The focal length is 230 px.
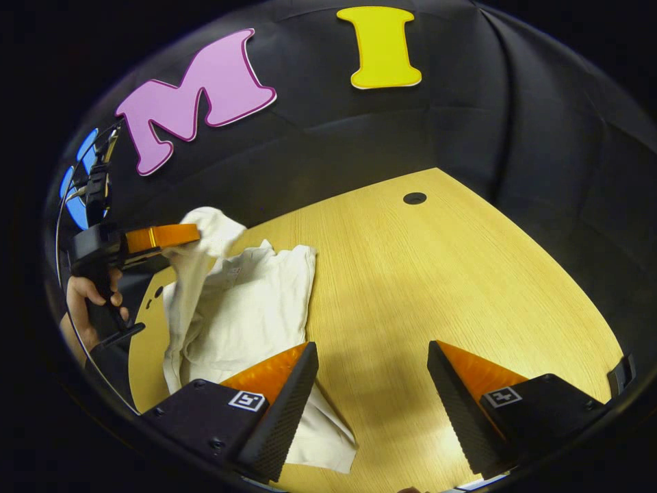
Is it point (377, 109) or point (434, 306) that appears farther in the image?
point (377, 109)

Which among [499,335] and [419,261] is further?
[419,261]

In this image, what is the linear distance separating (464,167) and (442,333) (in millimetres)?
557

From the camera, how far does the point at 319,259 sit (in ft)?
1.33

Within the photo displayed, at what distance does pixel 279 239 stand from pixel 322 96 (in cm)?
37.6

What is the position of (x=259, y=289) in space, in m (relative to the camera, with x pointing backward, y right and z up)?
(-0.381, -0.128, -0.086)

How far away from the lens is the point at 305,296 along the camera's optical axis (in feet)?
1.07

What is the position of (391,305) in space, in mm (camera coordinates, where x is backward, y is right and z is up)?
(-275, 83, -89)

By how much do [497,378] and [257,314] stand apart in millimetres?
337

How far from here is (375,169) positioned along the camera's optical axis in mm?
533

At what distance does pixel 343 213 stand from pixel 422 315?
0.33 m

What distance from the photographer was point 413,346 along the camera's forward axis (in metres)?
0.22

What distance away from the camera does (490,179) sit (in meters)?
0.52

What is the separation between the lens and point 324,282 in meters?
0.36

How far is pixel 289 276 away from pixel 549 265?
1.378 feet

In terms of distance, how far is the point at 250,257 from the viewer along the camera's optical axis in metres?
0.50

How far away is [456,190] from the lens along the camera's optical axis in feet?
1.39

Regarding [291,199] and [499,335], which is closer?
[499,335]

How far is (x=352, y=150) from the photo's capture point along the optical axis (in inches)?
18.89

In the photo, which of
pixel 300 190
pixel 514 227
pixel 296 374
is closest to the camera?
pixel 296 374

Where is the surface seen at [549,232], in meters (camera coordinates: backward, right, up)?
(-0.389, 0.627, 0.054)

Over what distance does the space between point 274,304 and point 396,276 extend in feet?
0.64

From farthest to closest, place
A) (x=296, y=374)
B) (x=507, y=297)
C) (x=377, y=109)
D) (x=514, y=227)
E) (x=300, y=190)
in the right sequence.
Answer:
(x=300, y=190), (x=377, y=109), (x=514, y=227), (x=507, y=297), (x=296, y=374)
